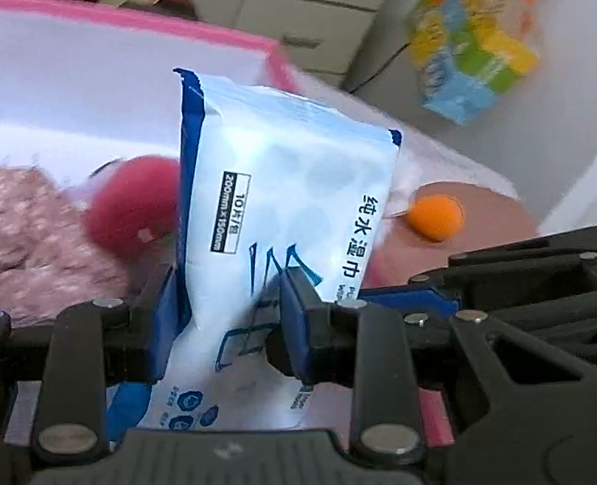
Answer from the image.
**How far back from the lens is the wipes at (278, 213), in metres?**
The wipes at (278, 213) sits about 0.14 m away.

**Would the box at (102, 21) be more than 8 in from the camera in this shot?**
yes

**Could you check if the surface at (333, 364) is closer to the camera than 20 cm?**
yes

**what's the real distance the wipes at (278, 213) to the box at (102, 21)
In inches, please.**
My estimate is 9 in.

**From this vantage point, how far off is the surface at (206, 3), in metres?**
Looks like 1.01 m.

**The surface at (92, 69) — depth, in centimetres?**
It's roughly 33 cm from the lens.

